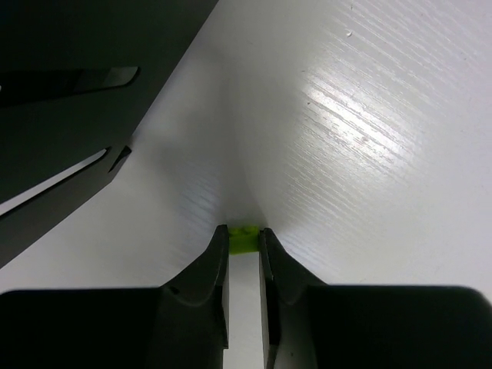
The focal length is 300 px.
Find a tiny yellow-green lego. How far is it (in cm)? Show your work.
Pixel: (244, 241)
Edge pixels: (243, 226), (244, 253)
Apparent size = √((244 − 243)² + (253 − 226)²) = 27 px
Physical size ≈ 1.3 cm
Depth = focal length × physical size / apparent size = 300 × 1.3 / 27 = 14.4 cm
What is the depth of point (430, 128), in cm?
12.8
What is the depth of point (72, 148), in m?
0.073
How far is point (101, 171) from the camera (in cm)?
10.9
